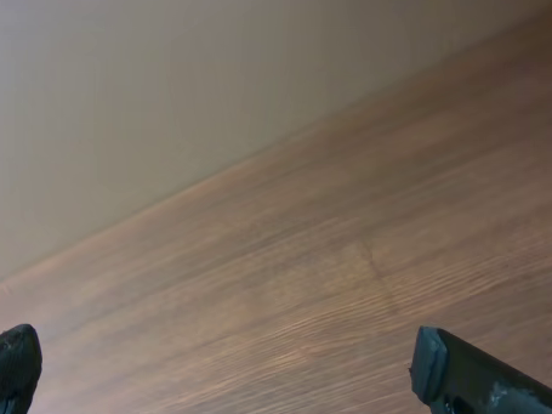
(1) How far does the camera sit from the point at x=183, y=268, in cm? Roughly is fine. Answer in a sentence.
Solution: The point at x=183, y=268 lies at roughly 44 centimetres from the camera.
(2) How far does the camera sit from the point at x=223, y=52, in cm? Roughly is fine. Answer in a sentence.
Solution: The point at x=223, y=52 lies at roughly 53 centimetres from the camera.
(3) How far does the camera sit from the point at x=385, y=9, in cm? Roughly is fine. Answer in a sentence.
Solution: The point at x=385, y=9 lies at roughly 55 centimetres from the camera.
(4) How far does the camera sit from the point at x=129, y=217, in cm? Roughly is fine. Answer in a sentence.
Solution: The point at x=129, y=217 lies at roughly 62 centimetres from the camera.
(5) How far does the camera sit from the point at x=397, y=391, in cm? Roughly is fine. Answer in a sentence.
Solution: The point at x=397, y=391 lies at roughly 24 centimetres from the camera.
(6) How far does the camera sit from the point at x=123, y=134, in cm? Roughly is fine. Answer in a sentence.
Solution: The point at x=123, y=134 lies at roughly 56 centimetres from the camera.
